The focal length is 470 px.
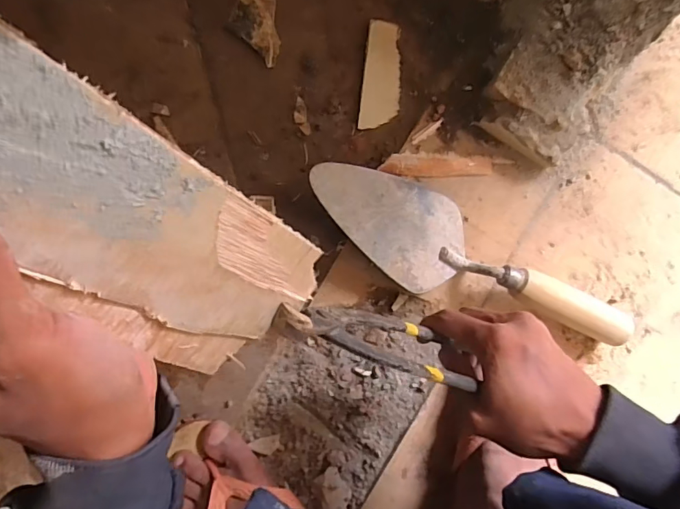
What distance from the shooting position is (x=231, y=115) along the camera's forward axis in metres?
0.417

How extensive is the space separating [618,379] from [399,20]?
409 mm

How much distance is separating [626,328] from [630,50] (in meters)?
0.245

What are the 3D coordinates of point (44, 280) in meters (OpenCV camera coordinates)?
(-0.110, 0.010, 0.177)

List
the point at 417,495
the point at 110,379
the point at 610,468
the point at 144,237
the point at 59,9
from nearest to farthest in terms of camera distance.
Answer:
the point at 110,379
the point at 144,237
the point at 610,468
the point at 59,9
the point at 417,495

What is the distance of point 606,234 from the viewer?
463mm

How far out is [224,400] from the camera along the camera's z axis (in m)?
0.441

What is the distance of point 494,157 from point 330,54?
0.584 feet

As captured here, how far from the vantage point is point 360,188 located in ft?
1.298

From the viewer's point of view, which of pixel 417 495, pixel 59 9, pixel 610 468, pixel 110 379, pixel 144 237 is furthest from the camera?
pixel 417 495

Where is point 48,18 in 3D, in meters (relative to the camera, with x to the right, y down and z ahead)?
(-0.230, -0.186, 0.373)

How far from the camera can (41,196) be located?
0.529 feet

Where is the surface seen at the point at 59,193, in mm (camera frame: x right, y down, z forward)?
(-97, -21, 163)

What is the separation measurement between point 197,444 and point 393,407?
186 millimetres

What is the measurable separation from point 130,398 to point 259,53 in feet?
1.080

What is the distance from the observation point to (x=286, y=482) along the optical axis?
46.4 cm

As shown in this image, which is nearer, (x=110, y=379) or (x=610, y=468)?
(x=110, y=379)

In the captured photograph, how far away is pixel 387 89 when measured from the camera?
1.412 feet

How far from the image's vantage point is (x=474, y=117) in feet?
1.413

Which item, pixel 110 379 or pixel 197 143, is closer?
pixel 110 379

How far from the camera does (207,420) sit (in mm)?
434

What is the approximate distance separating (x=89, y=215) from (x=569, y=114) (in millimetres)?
386
